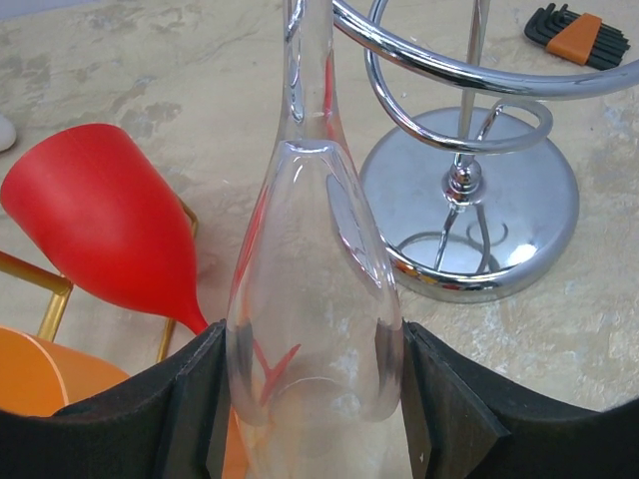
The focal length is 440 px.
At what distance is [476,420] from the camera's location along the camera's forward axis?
0.07 meters

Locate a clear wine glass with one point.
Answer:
(313, 249)

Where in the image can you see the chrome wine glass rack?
(472, 215)

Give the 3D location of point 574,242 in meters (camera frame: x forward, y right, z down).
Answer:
(0.280, 0.167, 0.002)

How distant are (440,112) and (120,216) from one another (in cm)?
23.7

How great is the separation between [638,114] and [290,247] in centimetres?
33.4

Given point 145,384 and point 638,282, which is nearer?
point 145,384

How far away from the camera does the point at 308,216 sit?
0.10m

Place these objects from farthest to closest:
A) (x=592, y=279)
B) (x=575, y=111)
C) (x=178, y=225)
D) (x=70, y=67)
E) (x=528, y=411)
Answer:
(x=70, y=67), (x=575, y=111), (x=592, y=279), (x=178, y=225), (x=528, y=411)

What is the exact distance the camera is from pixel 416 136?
17.0 cm

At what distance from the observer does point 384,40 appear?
100 millimetres

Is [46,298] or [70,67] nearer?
[46,298]

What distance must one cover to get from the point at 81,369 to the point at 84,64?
0.42m

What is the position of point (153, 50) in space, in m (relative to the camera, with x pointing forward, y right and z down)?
(0.439, -0.168, -0.191)

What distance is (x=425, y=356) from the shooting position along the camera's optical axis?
0.350ft

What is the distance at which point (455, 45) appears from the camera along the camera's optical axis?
372mm

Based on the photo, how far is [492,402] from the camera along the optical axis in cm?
7.5

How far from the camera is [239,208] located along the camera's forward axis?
338mm

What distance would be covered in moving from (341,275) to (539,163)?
0.24 metres
